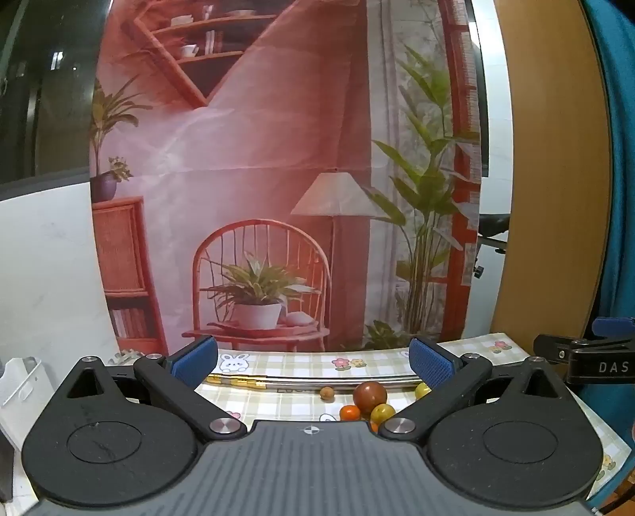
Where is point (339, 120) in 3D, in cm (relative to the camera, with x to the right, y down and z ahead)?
(7.6, -39.9, 73.3)

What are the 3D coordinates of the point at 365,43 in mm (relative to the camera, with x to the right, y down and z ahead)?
(155, -646, 667)

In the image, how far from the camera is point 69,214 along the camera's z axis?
919 mm

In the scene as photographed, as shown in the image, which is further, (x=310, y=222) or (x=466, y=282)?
(x=466, y=282)

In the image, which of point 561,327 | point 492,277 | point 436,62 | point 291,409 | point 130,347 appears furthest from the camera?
point 492,277

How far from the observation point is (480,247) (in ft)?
3.589

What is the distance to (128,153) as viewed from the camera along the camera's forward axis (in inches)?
27.05

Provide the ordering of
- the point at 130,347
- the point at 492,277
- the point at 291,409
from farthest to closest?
the point at 492,277, the point at 130,347, the point at 291,409

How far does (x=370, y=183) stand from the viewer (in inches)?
31.10

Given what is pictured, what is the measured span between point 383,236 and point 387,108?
14.76 inches

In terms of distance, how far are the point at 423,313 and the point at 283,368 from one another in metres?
0.508

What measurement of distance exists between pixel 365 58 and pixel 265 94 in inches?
12.05

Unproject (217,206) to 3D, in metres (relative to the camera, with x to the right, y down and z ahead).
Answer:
(-0.255, -0.167, 0.766)

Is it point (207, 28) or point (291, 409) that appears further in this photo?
point (207, 28)

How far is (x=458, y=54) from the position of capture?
2.253ft

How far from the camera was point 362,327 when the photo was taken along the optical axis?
91.9cm

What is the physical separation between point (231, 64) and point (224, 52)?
5.0 centimetres

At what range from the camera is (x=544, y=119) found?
1.738 feet

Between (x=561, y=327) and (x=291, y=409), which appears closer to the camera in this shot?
(x=291, y=409)

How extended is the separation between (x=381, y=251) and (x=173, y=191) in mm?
620

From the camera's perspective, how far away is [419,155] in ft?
2.554

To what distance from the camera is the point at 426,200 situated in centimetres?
81.8

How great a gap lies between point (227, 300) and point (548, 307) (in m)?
0.932
